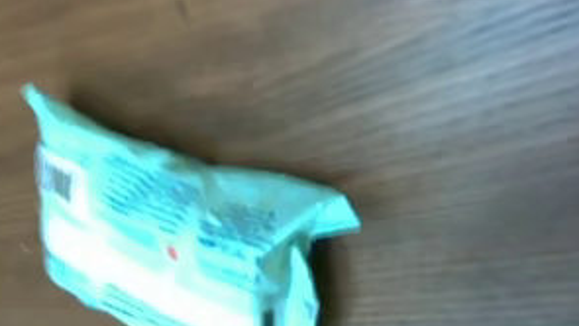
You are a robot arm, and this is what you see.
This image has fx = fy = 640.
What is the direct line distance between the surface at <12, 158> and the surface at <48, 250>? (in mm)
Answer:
65 millimetres.
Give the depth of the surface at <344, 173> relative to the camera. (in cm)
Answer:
20.6 centimetres.
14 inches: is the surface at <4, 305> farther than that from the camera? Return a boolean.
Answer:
False
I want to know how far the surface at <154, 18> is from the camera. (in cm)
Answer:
22.5 centimetres.
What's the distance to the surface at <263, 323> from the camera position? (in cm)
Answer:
18.3 centimetres.
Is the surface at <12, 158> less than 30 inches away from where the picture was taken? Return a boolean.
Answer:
True
